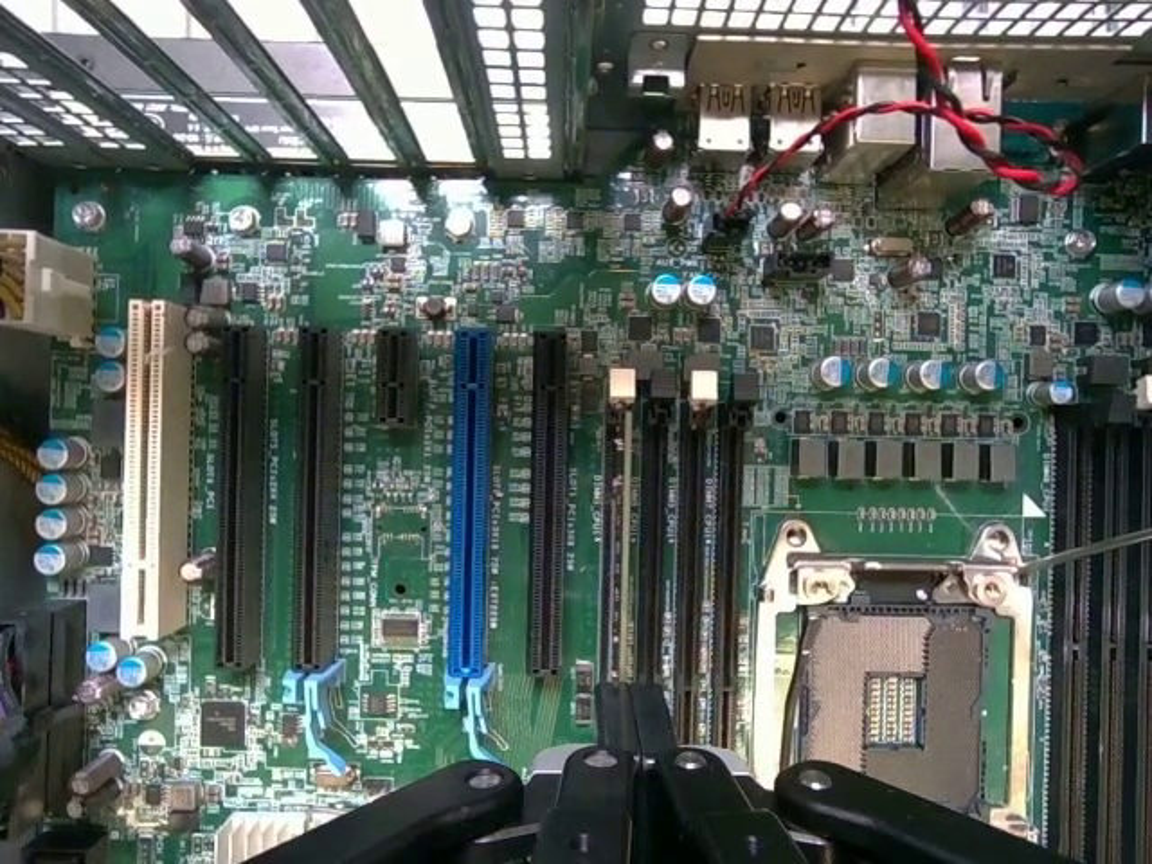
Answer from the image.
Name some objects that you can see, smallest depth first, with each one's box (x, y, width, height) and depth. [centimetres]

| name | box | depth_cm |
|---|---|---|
| white connector | [0, 229, 95, 115] | 17.1 |
| white PCI slot | [121, 301, 72, 340] | 17.6 |
| silver capacitor | [34, 506, 56, 36] | 18.1 |
| silver capacitor | [36, 472, 56, 36] | 18.1 |
| silver capacitor | [767, 202, 38, 37] | 18.2 |
| black RAM slot | [711, 405, 41, 344] | 18.2 |
| silver capacitor | [169, 236, 47, 36] | 18.4 |
| black PCIe slot | [214, 328, 54, 342] | 18.4 |
| silver capacitor | [886, 256, 46, 34] | 18.4 |
| green motherboard | [52, 169, 1095, 693] | 18.4 |
| black PCIe slot | [635, 394, 38, 290] | 18.4 |
| black RAM slot | [376, 328, 43, 100] | 18.5 |
| blue PCIe slot | [445, 329, 50, 378] | 18.5 |
| silver capacitor | [68, 749, 56, 48] | 18.6 |
| black PCIe slot | [292, 328, 50, 342] | 18.6 |
| silver capacitor | [810, 355, 41, 36] | 18.6 |
| silver capacitor | [905, 360, 38, 34] | 18.7 |
| silver capacitor | [958, 360, 43, 36] | 18.7 |
| black PCIe slot | [527, 331, 42, 344] | 18.8 |
| black PCIe slot | [673, 403, 34, 339] | 18.9 |

